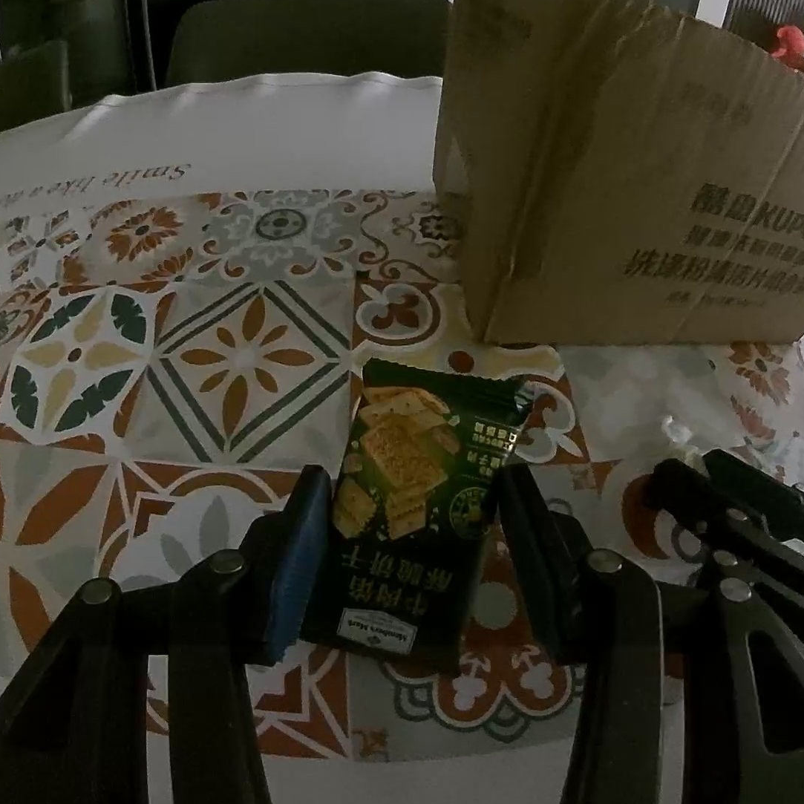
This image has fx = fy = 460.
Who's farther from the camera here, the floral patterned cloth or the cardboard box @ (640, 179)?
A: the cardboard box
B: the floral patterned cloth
B
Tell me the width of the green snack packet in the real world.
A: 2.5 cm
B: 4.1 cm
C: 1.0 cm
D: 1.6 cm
B
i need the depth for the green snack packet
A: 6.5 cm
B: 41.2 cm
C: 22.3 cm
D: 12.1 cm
D
